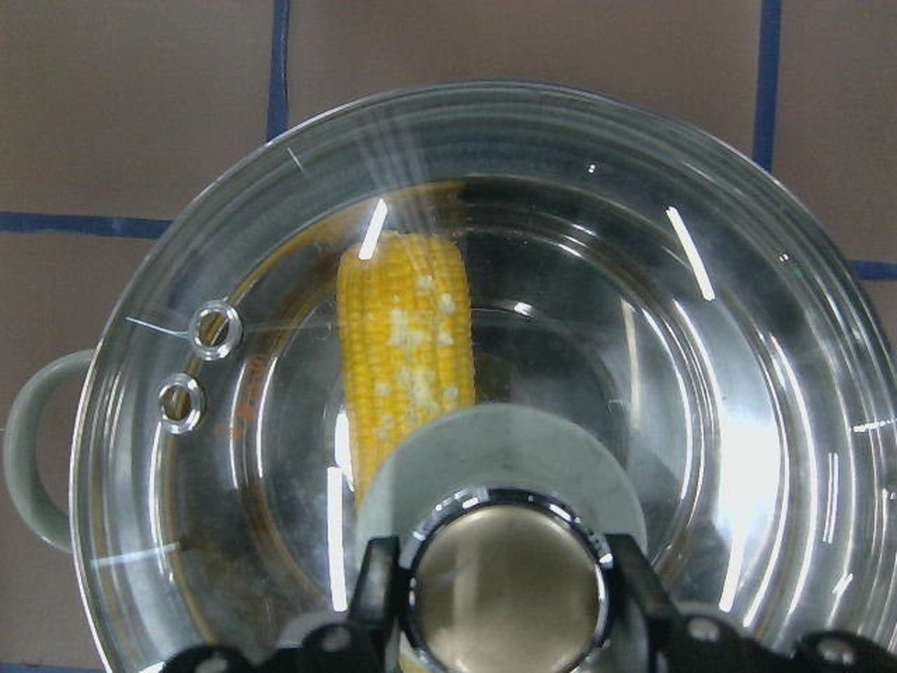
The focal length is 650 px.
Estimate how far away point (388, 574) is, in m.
0.14
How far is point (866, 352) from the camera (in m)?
0.20
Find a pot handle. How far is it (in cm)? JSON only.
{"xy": [42, 515], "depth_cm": 21.1}
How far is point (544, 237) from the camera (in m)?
0.24
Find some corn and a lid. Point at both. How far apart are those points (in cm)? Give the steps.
Corn: pixel (402, 300), depth ≈ 22.5 cm
Lid: pixel (437, 251), depth ≈ 22.8 cm
Difference across the image ≈ 2.1 cm
Depth difference = 22.8 - 22.5 = 0.3 cm
Total distance = √(difference across the image² + depth difference²) = √(2.1² + 0.3²) = 2.1 cm
